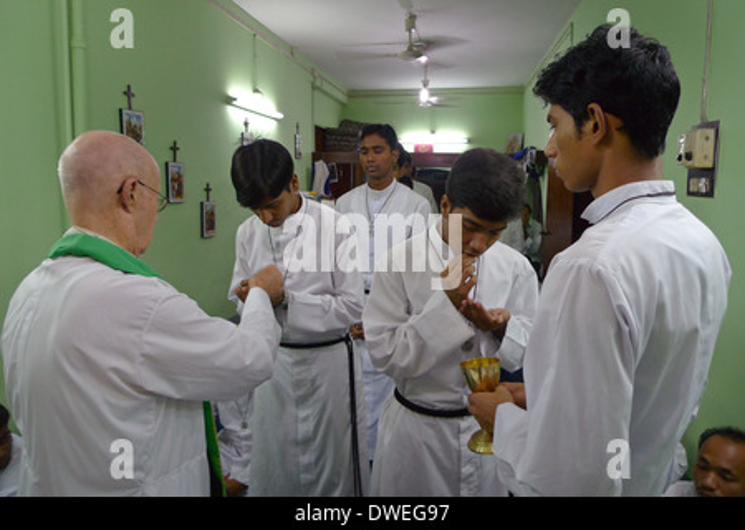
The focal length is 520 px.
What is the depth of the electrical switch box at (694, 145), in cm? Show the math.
Edges: (699, 127), (699, 169)
Actual span ≈ 16.6 cm
Span in pixels = 169 - 127 = 42 px
Depth = focal length * actual span / span in pixels = 520 * 16.6 / 42 = 205.5 cm
